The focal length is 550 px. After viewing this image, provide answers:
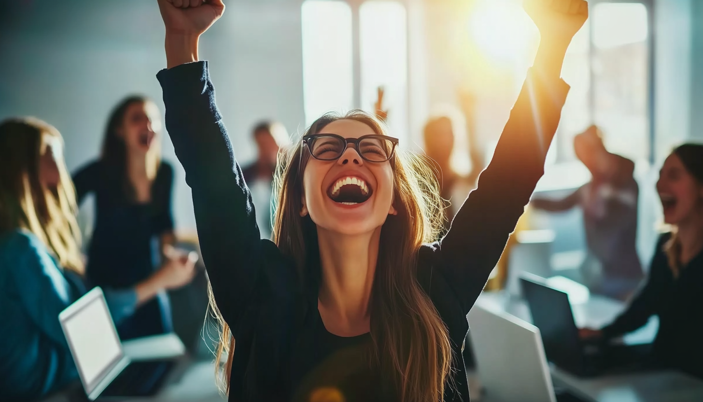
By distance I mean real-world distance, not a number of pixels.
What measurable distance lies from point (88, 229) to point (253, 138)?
1.52 metres

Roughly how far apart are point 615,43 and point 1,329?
241 inches

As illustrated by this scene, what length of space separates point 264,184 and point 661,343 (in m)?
2.69

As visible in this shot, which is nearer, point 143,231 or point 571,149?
point 143,231

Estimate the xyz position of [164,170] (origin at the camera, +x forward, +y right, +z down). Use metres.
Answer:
(2.85, -0.96, -0.16)

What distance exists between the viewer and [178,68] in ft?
2.94

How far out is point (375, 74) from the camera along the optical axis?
5668 mm

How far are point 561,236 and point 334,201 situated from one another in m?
5.28

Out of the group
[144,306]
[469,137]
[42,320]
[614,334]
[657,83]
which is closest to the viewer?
[42,320]

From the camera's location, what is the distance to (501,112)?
5859 millimetres

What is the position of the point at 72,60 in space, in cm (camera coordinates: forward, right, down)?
(461, -233, -117)

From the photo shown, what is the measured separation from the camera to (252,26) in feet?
17.1

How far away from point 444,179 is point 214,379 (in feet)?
5.28

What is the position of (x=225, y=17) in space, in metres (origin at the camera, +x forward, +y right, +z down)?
(5.09, -1.16, -1.69)

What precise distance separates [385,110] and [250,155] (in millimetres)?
3880

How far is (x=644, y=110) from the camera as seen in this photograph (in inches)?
227

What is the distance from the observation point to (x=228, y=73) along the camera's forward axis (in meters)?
5.16

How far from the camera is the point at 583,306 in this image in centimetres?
249

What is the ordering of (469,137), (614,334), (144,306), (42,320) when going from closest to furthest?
(42,320) → (614,334) → (144,306) → (469,137)

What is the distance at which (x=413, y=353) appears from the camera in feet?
3.31

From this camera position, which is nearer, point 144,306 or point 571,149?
point 144,306

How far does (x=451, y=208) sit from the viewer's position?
9.13 feet
